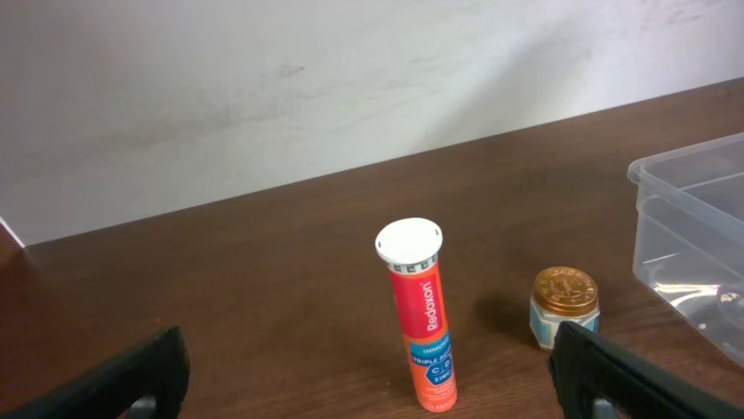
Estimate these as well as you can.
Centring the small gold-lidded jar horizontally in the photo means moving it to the left.
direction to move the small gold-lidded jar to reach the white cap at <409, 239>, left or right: left
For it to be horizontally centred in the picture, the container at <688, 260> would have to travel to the left.
